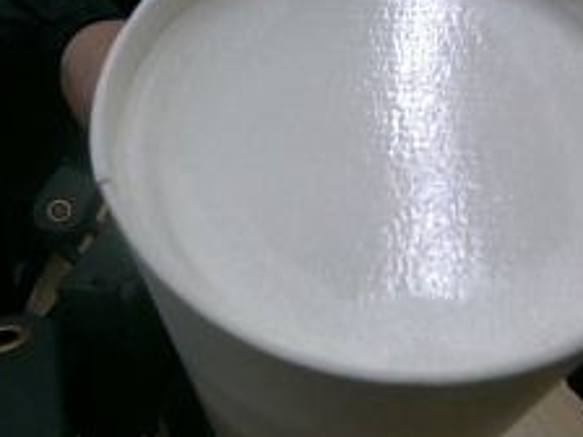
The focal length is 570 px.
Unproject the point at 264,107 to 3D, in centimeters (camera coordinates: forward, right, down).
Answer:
(6.3, -0.3, -1.2)

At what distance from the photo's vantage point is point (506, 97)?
62mm

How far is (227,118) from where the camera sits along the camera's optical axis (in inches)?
2.43

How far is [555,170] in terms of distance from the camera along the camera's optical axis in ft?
0.19

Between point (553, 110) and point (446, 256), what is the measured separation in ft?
0.07

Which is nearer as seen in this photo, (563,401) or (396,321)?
(396,321)

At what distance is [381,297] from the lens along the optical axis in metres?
0.06

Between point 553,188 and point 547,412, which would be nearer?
point 553,188

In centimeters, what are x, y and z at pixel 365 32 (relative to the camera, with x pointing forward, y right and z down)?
(6.7, 0.9, -2.2)

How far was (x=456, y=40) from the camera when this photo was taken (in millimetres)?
66

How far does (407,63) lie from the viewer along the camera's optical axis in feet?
0.21

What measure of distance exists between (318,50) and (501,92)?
0.02m

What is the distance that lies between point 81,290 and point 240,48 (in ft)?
0.11

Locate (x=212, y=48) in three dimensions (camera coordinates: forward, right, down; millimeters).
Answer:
(65, -9, -20)

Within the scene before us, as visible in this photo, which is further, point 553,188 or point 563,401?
point 563,401

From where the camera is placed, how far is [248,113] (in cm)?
6.2

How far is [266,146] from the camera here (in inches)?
2.38

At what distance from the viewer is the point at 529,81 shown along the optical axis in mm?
62

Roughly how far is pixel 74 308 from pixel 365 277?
36 mm
